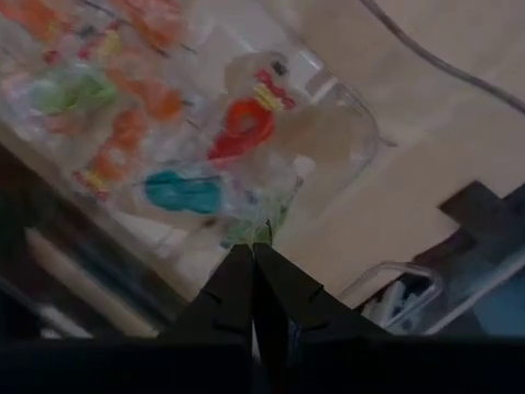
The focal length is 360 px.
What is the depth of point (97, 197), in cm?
22.6
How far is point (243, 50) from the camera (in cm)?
18.8
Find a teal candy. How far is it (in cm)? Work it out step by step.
Pixel: (177, 194)
Opposite edges: (144, 188), (220, 196)
Apparent size = sqrt((220 - 144)^2 + (196 - 188)^2) = 76 px
Real size ≈ 4.8 cm
Depth = focal length * real size / apparent size = 360 * 4.8 / 76 = 22.7 cm
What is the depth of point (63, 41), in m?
0.20
